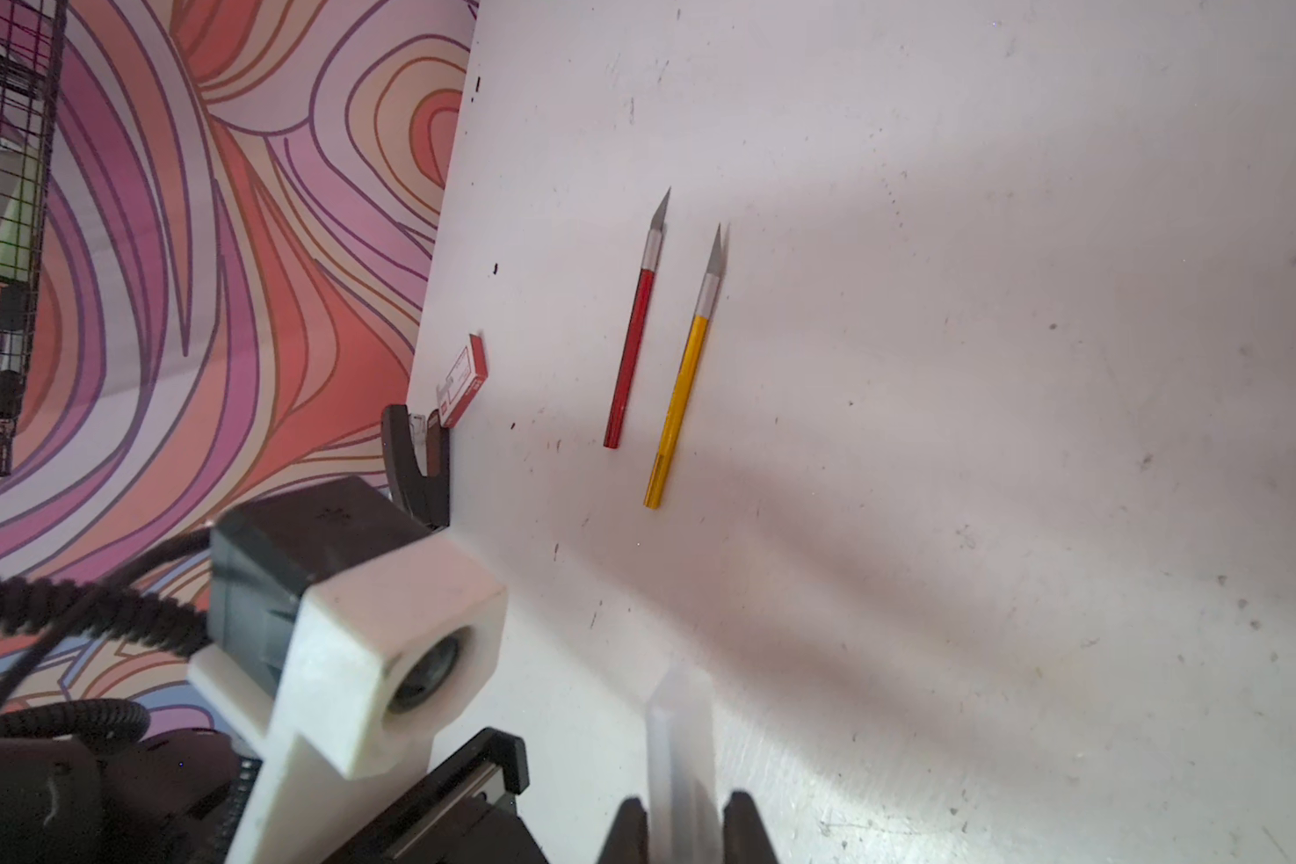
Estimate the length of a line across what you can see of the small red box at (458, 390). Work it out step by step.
Physical size ≈ 7.4 cm
Edge pixels: (440, 421), (483, 347)
Apparent size = √((483 - 440)² + (421 - 347)²) = 86 px
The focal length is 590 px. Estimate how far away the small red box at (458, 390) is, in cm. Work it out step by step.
Distance = focal length × physical size / apparent size = 590 × 7.4 / 86 = 50.8 cm
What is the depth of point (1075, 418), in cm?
18.2
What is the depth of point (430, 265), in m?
0.64
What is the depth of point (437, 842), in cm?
14.3
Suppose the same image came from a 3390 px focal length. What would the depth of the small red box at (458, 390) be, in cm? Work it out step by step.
Distance = focal length × physical size / apparent size = 3390 × 7.4 / 86 = 291.7 cm
